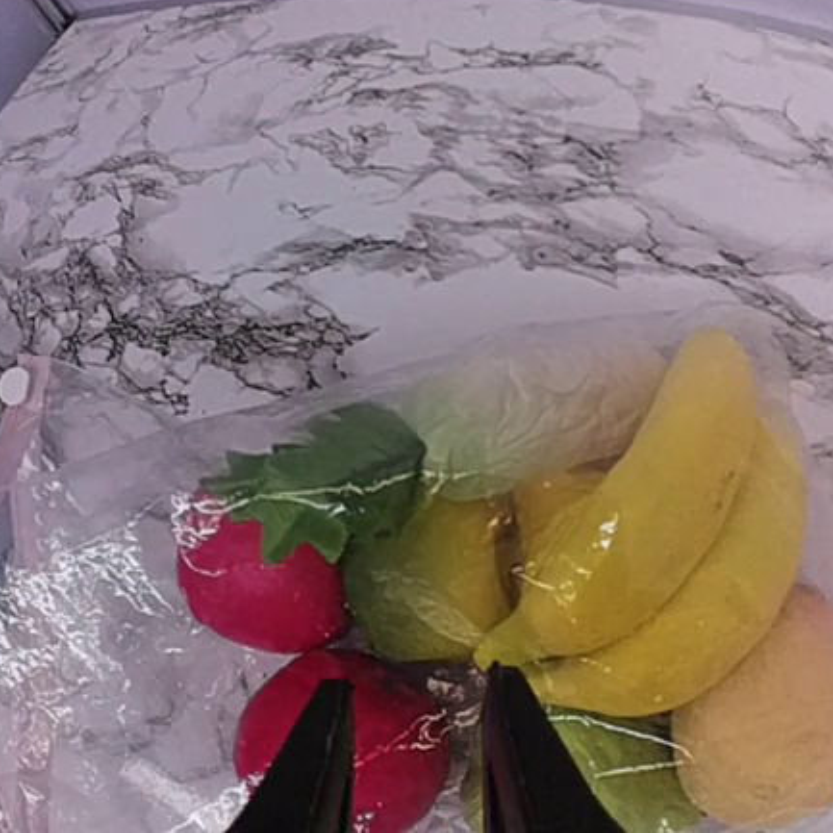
<question>To push the orange fruit located at <782, 718> closer to the green pear located at <428, 581>, which way in the camera image should the gripper shove it, left or right?</question>
<answer>left</answer>
<question>Someone told to hand over the right one of the orange fruit located at <782, 718> and the green pear located at <428, 581>, as seen in this photo, gives the orange fruit located at <782, 718>. Was that wrong?</question>
<answer>no</answer>
<question>Reading the picture upward from its lower edge, which comes last, the green pear located at <428, 581> or the orange fruit located at <782, 718>?</question>
<answer>the green pear</answer>
<question>Sweeping upward from the bottom border of the picture, would the orange fruit located at <782, 718> be reached before the green pear located at <428, 581>?</question>
<answer>yes</answer>
